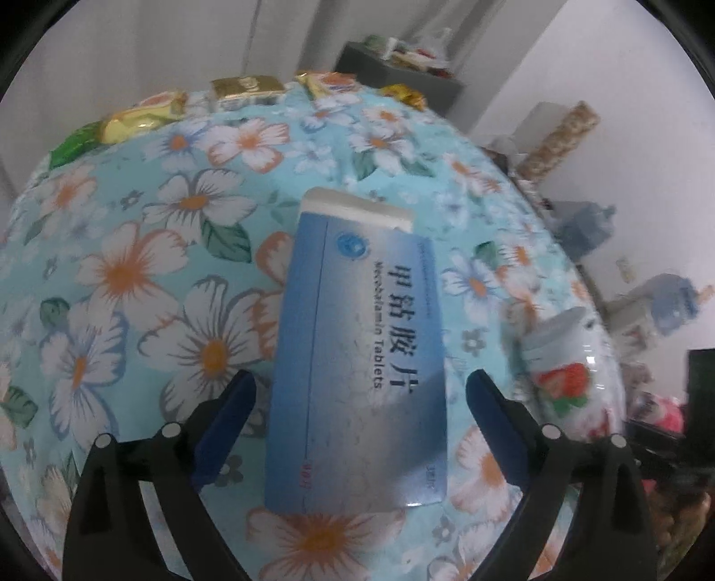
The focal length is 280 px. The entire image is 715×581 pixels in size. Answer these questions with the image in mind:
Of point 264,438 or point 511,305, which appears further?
point 511,305

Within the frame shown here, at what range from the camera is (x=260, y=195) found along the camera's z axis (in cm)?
15.1

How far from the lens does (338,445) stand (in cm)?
8.3

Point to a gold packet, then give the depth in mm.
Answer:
(246, 87), 190 mm

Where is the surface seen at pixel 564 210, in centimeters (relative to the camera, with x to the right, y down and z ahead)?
(132.6, -57.8, 132.5)

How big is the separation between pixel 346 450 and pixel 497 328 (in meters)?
0.138

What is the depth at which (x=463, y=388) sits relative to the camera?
5.62 inches

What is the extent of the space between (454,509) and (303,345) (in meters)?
0.117

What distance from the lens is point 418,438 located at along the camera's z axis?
9.1 cm

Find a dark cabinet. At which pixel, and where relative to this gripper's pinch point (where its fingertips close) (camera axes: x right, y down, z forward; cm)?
[393, 76], offset (12.9, -83.7, 60.8)

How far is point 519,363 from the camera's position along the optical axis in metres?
0.167

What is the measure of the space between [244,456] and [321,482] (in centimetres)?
3.8

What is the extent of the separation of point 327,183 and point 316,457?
0.534ft

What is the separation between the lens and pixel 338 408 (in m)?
0.088

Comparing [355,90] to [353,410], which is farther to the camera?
[355,90]

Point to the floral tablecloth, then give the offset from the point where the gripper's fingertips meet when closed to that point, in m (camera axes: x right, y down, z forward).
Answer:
(134, 268), offset (-0.112, -0.051, -0.026)

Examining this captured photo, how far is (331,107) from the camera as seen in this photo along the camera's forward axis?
0.217 m

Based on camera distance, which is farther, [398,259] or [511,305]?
[511,305]

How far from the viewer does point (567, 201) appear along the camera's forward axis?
1286 millimetres

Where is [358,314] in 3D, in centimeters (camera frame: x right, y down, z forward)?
(0.0, 0.5, 10.5)
